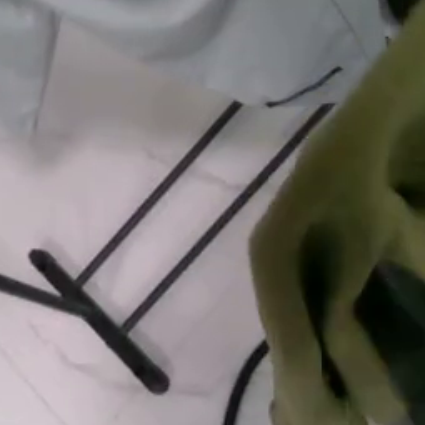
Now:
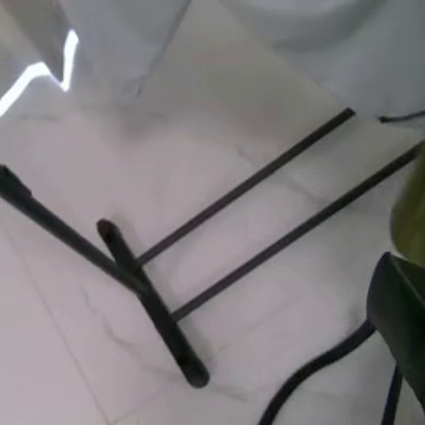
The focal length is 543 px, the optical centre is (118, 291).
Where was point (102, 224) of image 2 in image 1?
[34, 254]
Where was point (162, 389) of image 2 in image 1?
[126, 402]
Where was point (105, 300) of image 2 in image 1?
[54, 328]
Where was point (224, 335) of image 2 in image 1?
[175, 336]
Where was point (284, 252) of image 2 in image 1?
[213, 244]
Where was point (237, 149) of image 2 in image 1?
[147, 153]
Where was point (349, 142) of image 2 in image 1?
[250, 125]
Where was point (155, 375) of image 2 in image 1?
[118, 391]
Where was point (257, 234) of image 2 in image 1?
[184, 231]
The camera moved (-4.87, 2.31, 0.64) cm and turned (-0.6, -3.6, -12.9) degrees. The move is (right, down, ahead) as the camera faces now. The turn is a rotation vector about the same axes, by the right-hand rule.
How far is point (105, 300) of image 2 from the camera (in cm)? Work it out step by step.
Same point in image 1: (54, 328)
Lens distortion: small
Without the rotation = (54, 328) rotated by (0.6, 3.6, 12.9) degrees = (82, 311)
Disparity in x = 82 - 105 = -23 px
Pixels from centre = 82 - 118 = -36 px
Depth = (focal length * move right - pixels from centre * move ahead) / disparity = (543 * (-4.87) - (-36) * 0.64) / (-23) = (-2644.41 - (-23.04)) / (-23) = -2621.37 / (-23) = 114.0 cm
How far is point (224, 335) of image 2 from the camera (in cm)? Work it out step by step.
Same point in image 1: (175, 336)
Lens distortion: small
Without the rotation = (175, 336) rotated by (0.6, 3.6, 12.9) degrees = (198, 346)
Disparity in x = 198 - 224 = -26 px
Pixels from centre = 198 - 118 = 80 px
Depth = (focal length * move right - pixels from centre * move ahead) / disparity = (543 * (-4.87) - 80 * 0.64) / (-26) = (-2644.41 - 51.2) / (-26) = -2695.61 / (-26) = 103.7 cm
